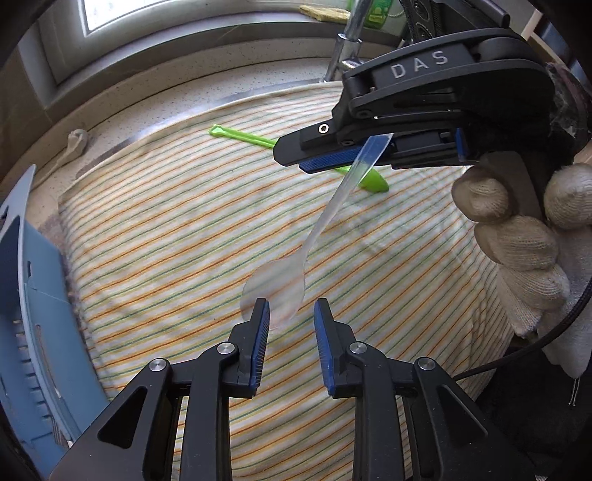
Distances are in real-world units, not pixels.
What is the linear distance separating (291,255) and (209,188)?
3.34 inches

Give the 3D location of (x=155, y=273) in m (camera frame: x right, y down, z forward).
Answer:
(-0.097, 0.020, 0.140)

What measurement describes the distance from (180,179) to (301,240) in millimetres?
113

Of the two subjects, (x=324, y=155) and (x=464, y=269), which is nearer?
(x=324, y=155)

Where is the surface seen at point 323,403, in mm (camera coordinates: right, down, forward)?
(21, 104, 123)

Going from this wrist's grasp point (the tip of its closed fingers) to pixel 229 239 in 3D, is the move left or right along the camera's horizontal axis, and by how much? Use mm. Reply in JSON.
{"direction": "left", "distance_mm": 44}

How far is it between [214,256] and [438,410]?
15.3cm

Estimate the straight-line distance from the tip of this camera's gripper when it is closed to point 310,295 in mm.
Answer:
27

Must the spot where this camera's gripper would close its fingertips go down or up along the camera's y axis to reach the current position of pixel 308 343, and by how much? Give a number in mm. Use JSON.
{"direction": "down", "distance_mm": 30}

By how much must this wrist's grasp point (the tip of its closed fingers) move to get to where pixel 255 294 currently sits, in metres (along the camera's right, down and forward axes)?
(-0.024, -0.003, 0.017)

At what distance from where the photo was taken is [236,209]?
6.62 inches

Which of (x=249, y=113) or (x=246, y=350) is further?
(x=249, y=113)

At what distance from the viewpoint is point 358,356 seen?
0.240 feet

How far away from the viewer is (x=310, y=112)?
0.221 metres

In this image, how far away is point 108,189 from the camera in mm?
155

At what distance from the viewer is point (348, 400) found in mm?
126

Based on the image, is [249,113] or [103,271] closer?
[103,271]

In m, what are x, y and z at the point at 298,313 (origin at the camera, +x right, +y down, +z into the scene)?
(0.005, 0.046, 0.148)

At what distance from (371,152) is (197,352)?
164mm

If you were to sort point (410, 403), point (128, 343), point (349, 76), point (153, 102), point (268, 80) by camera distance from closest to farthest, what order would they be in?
point (410, 403)
point (349, 76)
point (128, 343)
point (153, 102)
point (268, 80)

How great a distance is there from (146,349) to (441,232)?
268 mm

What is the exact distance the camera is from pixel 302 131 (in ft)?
0.412

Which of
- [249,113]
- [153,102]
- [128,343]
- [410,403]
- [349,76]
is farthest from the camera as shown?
[153,102]

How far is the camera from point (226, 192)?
17.2 centimetres

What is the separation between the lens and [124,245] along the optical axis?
5.60 inches

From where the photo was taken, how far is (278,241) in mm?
164

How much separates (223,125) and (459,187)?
0.689 ft
